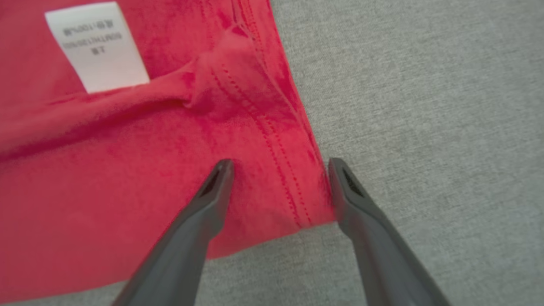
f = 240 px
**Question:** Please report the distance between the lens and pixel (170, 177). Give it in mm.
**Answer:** Approximately 113 mm.

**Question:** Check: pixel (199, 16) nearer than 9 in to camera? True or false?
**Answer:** True.

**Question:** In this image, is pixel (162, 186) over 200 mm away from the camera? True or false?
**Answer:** False.

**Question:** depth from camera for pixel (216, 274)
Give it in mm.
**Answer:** Approximately 104 mm.

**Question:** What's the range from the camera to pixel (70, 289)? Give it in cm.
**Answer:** Approximately 10.5 cm.

